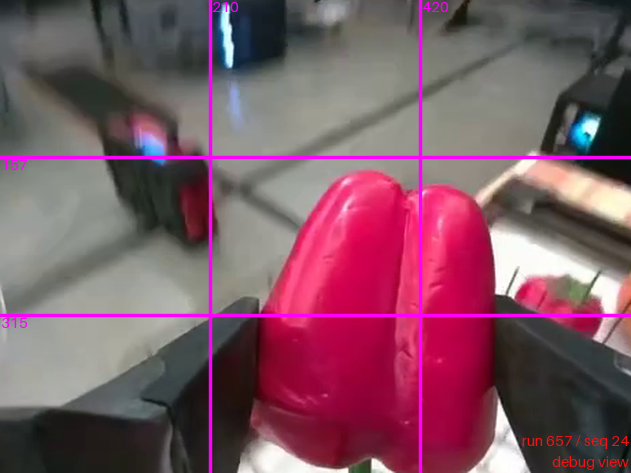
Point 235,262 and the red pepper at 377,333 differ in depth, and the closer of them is the red pepper at 377,333.
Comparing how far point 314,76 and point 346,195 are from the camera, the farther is point 314,76.
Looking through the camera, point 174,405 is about 6 centimetres away.
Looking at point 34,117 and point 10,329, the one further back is point 34,117.
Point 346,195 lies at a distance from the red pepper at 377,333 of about 3 centimetres.
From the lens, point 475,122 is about 262 centimetres away.
